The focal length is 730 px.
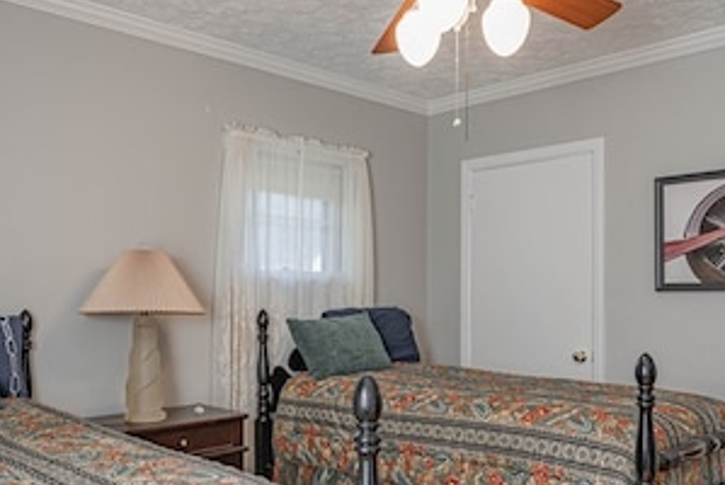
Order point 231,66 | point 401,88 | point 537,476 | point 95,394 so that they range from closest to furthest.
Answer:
point 537,476 < point 95,394 < point 231,66 < point 401,88

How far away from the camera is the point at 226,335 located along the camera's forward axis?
3.72m

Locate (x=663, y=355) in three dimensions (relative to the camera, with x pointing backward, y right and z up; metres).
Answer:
(-3.76, 1.54, -0.59)

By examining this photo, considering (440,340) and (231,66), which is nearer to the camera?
(231,66)

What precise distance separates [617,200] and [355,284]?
1537 millimetres

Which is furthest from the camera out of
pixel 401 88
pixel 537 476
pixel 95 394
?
pixel 401 88

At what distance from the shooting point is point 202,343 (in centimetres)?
366

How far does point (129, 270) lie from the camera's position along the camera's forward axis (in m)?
3.14

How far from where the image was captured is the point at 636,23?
11.7 ft

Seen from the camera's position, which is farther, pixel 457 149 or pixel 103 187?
pixel 457 149

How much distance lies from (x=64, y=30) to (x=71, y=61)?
136mm

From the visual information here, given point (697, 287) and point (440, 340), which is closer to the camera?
point (697, 287)

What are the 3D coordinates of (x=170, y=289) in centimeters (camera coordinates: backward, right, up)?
(-315, -84, -21)

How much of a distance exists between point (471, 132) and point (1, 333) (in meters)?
3.03

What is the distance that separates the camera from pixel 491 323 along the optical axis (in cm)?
455

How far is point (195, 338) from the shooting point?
3.63m

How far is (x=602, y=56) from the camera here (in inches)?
159

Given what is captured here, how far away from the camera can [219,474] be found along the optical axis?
158cm

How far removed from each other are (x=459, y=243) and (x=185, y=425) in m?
2.34

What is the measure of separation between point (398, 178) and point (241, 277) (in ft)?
4.64

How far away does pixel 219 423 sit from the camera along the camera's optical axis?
3.16 meters

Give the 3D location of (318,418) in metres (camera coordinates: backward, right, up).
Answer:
(-3.33, -0.21, -0.82)

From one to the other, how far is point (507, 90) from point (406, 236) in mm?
1087
